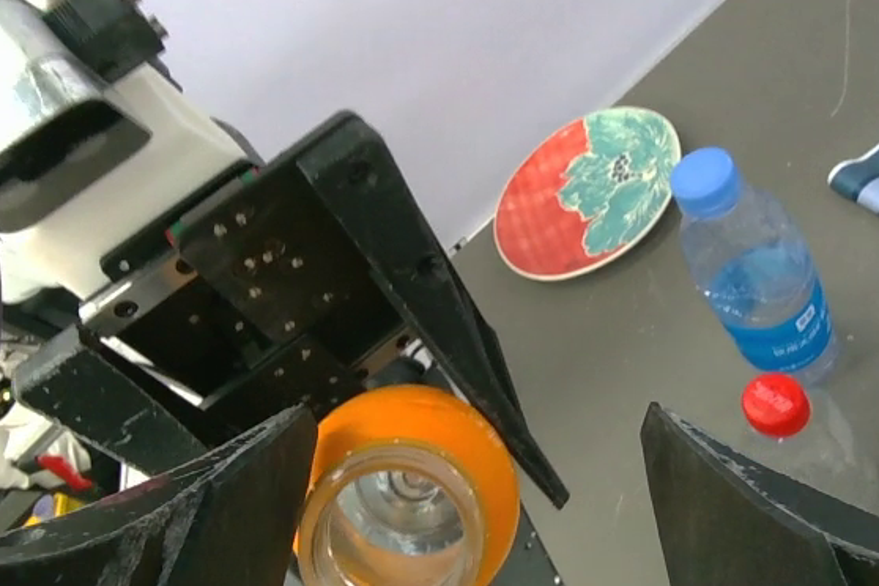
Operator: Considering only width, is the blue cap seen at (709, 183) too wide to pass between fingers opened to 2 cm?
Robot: Yes
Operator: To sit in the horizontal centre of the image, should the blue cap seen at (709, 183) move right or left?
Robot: left
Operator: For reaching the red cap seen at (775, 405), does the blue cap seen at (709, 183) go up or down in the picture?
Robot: down
